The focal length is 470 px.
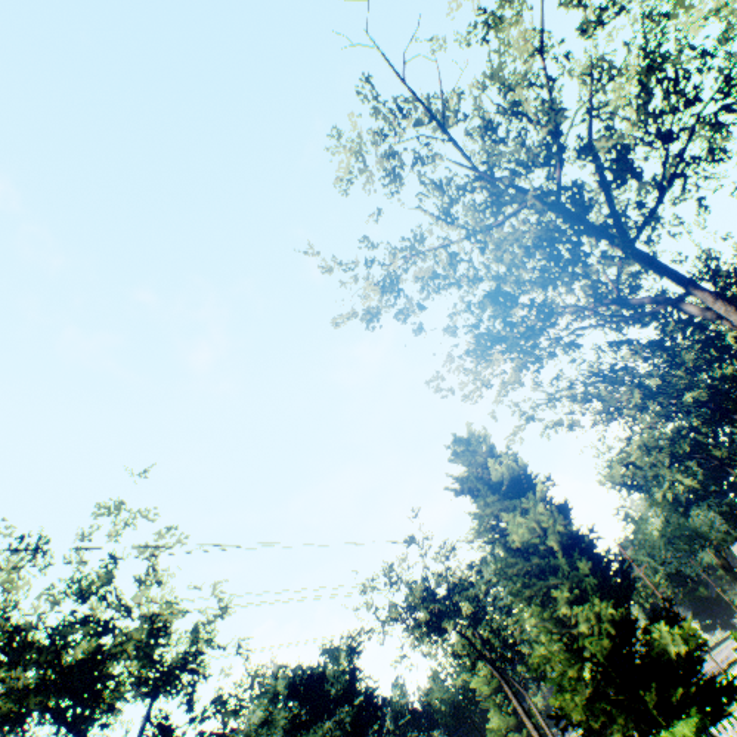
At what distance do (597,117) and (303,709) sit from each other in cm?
6353

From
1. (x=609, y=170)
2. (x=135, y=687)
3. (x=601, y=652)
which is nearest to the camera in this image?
(x=609, y=170)

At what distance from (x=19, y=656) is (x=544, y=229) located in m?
30.7

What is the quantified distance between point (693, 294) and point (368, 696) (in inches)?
2268

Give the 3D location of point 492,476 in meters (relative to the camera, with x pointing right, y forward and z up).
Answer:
(6.40, 23.42, -5.45)

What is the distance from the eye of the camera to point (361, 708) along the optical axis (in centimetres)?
5449

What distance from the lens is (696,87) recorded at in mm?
13237

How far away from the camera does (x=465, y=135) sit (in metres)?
17.4

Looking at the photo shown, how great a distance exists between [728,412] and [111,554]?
4437 centimetres

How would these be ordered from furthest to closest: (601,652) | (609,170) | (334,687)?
(334,687) → (601,652) → (609,170)

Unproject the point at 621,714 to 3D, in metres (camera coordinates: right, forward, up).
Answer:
(8.95, 15.90, -12.15)

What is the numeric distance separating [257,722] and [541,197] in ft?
231

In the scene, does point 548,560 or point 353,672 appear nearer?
point 548,560

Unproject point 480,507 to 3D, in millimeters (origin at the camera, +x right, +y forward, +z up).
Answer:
(5810, 23470, -7026)

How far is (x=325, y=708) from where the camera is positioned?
56.4m

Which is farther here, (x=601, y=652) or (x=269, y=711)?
(x=269, y=711)

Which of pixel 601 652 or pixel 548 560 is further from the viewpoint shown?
pixel 548 560

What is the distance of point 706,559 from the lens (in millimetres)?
75121

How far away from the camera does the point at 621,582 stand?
19.1 metres

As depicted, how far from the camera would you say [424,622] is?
45.0 meters

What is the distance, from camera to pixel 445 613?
150ft

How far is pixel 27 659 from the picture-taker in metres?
20.2

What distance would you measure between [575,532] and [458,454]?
6.68 meters
